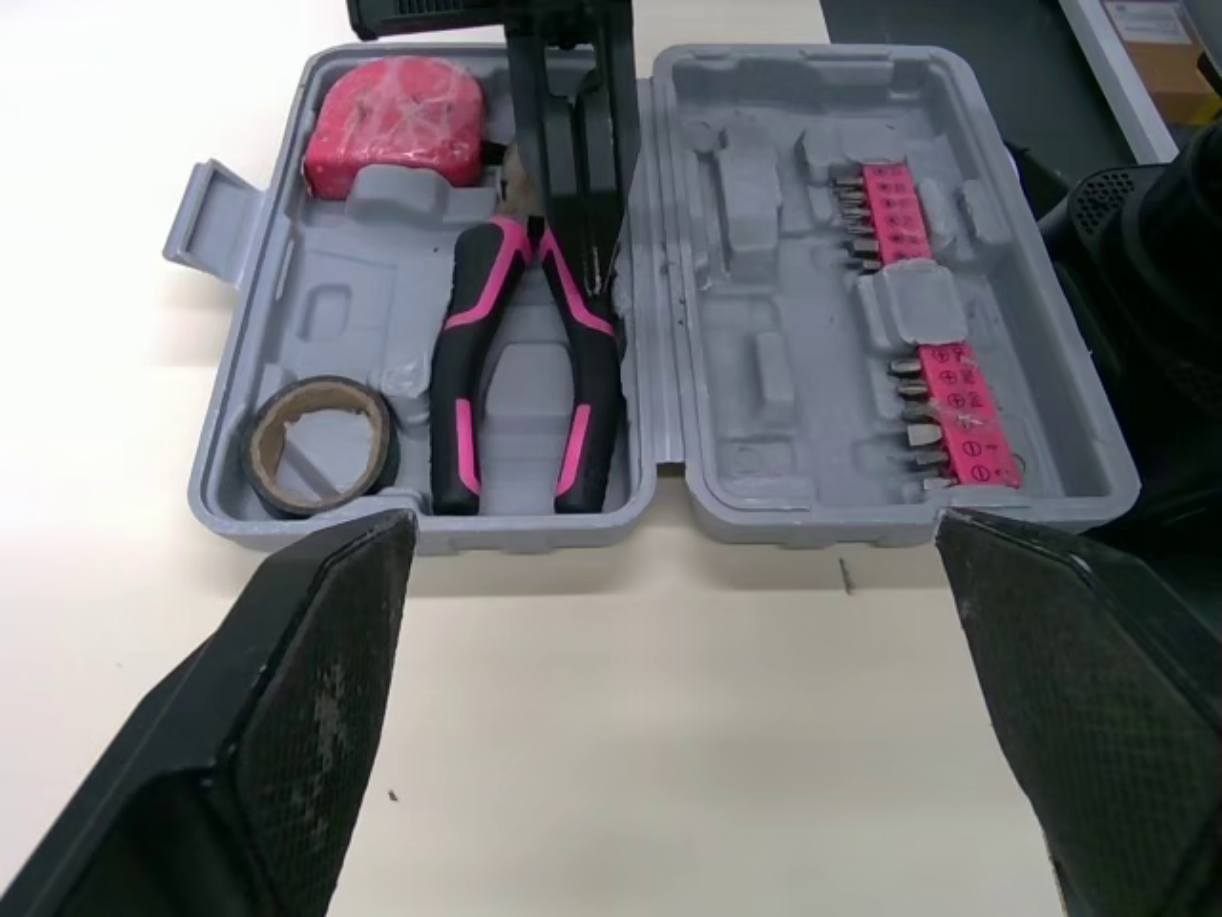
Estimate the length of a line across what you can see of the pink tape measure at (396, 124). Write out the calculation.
True size ≈ 6.0 cm
Opposite edges: (311, 134), (486, 115)
Apparent size = √((486 − 311)² + (134 − 115)²) = 176 px
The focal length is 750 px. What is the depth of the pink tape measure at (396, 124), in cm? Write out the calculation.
Distance = focal length × true size ÷ apparent size = 750 × 6.0 ÷ 176 = 25.6 cm
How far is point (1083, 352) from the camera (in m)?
0.211
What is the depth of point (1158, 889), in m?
0.061
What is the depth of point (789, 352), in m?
0.230
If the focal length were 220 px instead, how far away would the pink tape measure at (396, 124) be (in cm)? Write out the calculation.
Distance = focal length × true size ÷ apparent size = 220 × 6.0 ÷ 176 = 7.5 cm
